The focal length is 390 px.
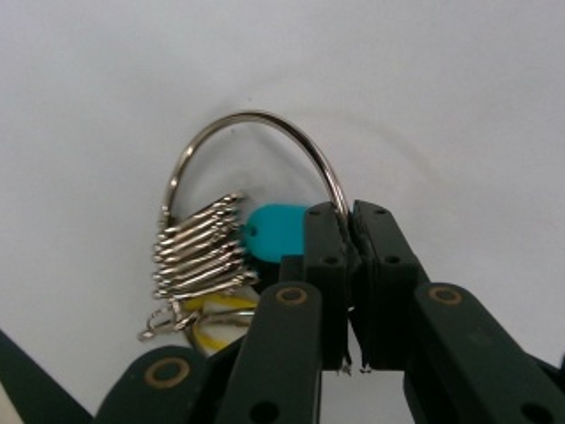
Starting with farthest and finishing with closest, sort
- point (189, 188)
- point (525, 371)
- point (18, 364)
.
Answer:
point (18, 364)
point (189, 188)
point (525, 371)

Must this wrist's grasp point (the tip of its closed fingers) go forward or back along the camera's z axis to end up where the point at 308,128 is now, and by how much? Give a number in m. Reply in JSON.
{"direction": "forward", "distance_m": 0.034}

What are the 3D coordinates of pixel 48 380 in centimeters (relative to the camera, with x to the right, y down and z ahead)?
(-11.0, 8.0, 19.0)

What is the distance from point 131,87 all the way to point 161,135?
22 mm

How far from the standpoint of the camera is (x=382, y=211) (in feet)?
0.35

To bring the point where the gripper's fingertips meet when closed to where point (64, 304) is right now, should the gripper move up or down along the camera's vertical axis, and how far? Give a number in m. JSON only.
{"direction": "down", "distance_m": 0.035}

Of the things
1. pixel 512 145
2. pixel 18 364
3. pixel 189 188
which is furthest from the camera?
pixel 18 364

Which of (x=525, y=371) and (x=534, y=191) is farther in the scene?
(x=534, y=191)

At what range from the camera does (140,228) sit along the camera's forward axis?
165 millimetres

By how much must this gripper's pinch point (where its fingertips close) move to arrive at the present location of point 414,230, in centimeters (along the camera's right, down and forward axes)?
(3.3, 0.1, 3.3)

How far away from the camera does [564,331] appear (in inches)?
5.50

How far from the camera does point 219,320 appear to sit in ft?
0.48

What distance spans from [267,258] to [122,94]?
0.288ft

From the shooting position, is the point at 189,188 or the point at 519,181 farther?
the point at 189,188

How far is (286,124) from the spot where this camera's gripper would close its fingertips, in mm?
42

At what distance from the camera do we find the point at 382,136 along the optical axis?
0.461ft

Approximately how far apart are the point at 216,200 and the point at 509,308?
0.12 metres

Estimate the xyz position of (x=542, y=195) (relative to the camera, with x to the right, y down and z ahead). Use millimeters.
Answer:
(96, -6, 133)

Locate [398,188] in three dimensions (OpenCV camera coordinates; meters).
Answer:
(0.044, -0.009, 0.143)

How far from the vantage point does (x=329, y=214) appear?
0.350ft

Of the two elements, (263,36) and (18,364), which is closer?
(263,36)

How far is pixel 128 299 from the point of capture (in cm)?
17.1

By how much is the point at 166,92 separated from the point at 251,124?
3.6cm

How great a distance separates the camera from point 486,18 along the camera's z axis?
12.7 cm

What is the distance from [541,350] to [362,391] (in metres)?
0.07

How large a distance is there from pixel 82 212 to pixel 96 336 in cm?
5.6

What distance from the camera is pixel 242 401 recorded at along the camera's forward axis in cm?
4.8
